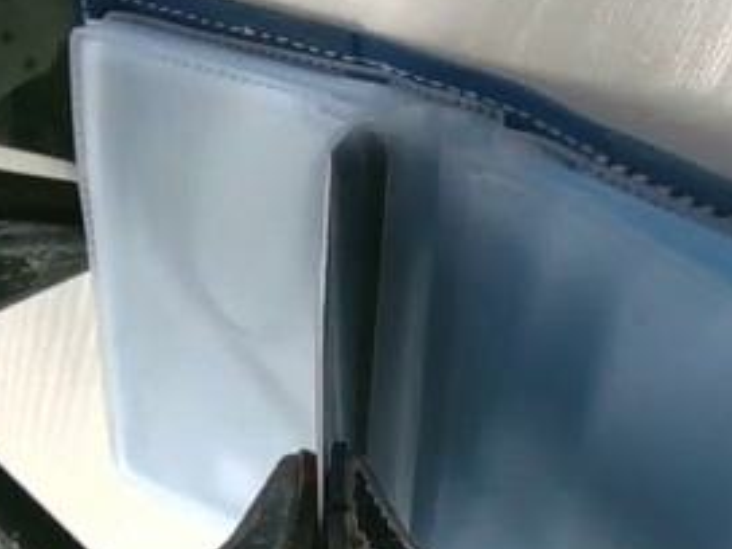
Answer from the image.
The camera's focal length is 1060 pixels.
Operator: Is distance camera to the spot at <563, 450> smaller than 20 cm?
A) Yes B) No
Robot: A)
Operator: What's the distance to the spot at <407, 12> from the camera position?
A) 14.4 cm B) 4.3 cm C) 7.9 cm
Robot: A)
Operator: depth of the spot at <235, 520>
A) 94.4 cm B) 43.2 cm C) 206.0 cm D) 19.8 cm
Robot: D)
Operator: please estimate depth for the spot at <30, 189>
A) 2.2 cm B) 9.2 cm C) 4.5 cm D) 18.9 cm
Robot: D)
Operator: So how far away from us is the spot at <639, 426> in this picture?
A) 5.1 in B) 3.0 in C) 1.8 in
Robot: A)
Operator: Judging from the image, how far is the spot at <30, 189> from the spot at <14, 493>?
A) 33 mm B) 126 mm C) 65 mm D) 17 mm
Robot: B)
